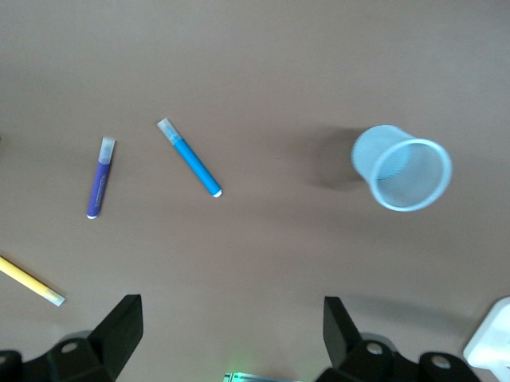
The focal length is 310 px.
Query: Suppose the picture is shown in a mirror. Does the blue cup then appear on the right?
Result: no
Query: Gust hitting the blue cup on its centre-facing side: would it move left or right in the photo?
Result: right
